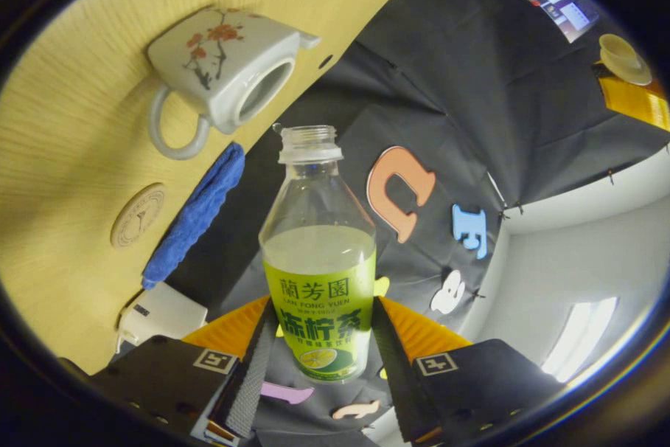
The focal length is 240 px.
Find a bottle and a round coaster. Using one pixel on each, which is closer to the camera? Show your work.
Bottle: pixel (316, 235), depth ≈ 10.7 cm
Round coaster: pixel (142, 207), depth ≈ 19.8 cm
Depths: 10.7 < 19.8
Closer to the camera: bottle
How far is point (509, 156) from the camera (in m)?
0.964
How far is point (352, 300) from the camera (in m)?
0.108
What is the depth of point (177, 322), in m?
0.330
